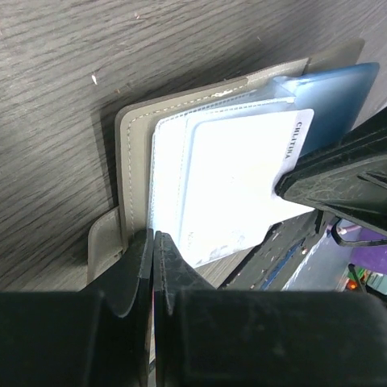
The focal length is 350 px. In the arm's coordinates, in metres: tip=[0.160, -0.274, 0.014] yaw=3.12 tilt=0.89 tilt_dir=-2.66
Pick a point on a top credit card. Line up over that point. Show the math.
Top credit card: pixel (235, 173)
Going straight down, the gripper lands at: (140, 232)
Gap right in the image ≈ 0.036 m
Gap up in the image ≈ 0.024 m
Image right, in the arm's axes = (cos(yaw), sin(yaw)) = (cos(3.12), sin(3.12)) = (-1.000, 0.022)
Image up, in the arm's axes = (-sin(yaw), cos(yaw)) = (-0.022, -1.000)
Move = gap right × image right + gap up × image up = 0.036 × (-1.000, 0.022) + 0.024 × (-0.022, -1.000) = (-0.037, -0.023) m
Goal = tip + move = (0.160, -0.274) + (-0.037, -0.023) = (0.123, -0.297) m
Distance to move = √((-0.037)² + (-0.023)²) = 0.044 m
Lined up before the move (within 0.02 m)? 0.044 ≥ 0.02, so no
